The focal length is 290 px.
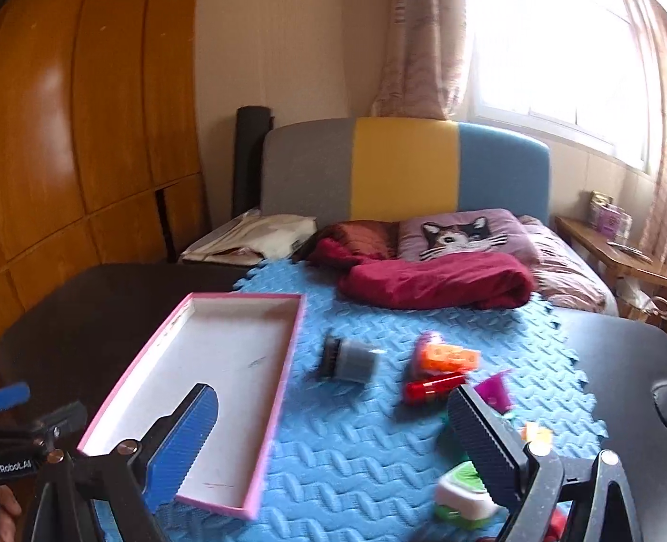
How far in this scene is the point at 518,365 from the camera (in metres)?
0.305

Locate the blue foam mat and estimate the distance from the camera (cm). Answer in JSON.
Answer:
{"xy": [353, 449], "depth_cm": 22.4}

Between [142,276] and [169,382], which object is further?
[142,276]

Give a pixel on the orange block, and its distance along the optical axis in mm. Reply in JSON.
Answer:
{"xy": [448, 357], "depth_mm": 271}

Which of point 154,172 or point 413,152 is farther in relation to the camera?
point 154,172

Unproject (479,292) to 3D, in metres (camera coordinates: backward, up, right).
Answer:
(-0.396, -0.029, 0.217)

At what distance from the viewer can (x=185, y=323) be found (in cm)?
39.7

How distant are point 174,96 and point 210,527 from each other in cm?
159.9

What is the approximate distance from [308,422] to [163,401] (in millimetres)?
167

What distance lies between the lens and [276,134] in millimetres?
1102

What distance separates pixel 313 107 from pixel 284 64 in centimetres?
27.8

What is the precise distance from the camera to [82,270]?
0.778 metres

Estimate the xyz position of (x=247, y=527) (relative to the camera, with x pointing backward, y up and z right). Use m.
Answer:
(-0.152, -0.194, -0.067)

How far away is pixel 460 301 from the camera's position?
0.411 meters

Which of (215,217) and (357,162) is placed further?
(215,217)

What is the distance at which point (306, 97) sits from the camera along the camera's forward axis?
3.868 feet

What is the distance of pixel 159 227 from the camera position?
3.879 ft

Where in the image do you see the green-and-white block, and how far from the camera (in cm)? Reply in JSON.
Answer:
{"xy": [462, 497], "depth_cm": 14.0}

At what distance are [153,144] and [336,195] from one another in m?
0.883

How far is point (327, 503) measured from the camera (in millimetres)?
176
